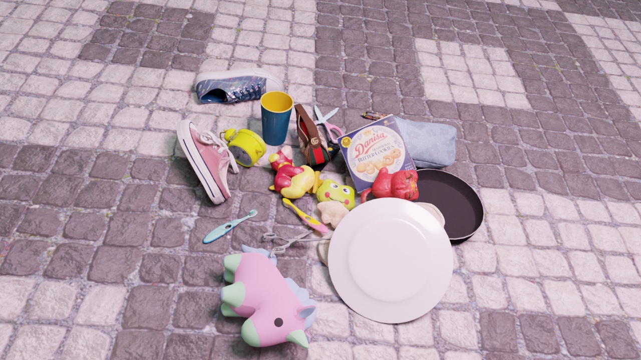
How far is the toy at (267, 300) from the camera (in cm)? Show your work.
Edge pixels: (256, 252), (256, 347)
Physical size across the line of sight ≈ 17.4 cm
Apparent size = 347 - 252 = 95 px
Focal length ≈ 460 px
Distance from the camera = focal length × physical size / apparent size = 460 × 17.4 / 95 = 84.3 cm
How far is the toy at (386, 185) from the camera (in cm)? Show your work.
Edge pixels: (361, 194), (418, 191)
Physical size across the line of sight ≈ 12.4 cm
Apparent size = √((418 - 361)² + (194 - 191)²) = 57 px
Distance from the camera = focal length × physical size / apparent size = 460 × 12.4 / 57 = 100.1 cm
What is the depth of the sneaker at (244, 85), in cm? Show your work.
Edge pixels: (194, 90), (282, 82)
Physical size across the line of sight ≈ 23.2 cm
Apparent size = √((282 - 194)² + (90 - 82)²) = 88 px
Distance from the camera = focal length × physical size / apparent size = 460 × 23.2 / 88 = 121.3 cm
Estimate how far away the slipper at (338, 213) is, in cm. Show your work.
Edge pixels: (317, 252), (439, 210)
Physical size across the line of sight ≈ 27.0 cm
Apparent size = √((439 - 317)² + (252 - 210)²) = 129 px
Distance from the camera = focal length × physical size / apparent size = 460 × 27.0 / 129 = 96.3 cm
